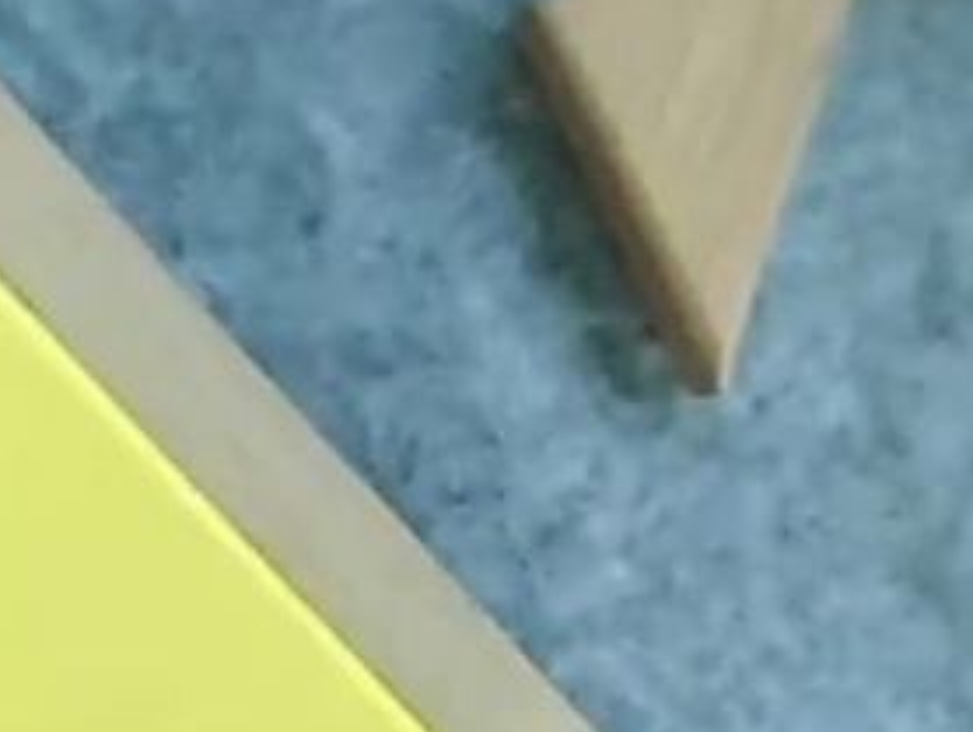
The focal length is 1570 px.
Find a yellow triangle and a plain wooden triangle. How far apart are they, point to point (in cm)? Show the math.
Yellow triangle: at (106, 684), depth ≈ 11.8 cm
Plain wooden triangle: at (684, 54), depth ≈ 11.8 cm
Difference across the image ≈ 6.4 cm
Depth difference = 11.8 - 11.8 = 0.0 cm
Straight-line distance = sqrt(difference across the image^2 + depth difference^2) = sqrt(6.4^2 + 0.0^2) = 6.4 cm
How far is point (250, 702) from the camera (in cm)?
11.9
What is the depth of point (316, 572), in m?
0.119
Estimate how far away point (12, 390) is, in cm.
11.4
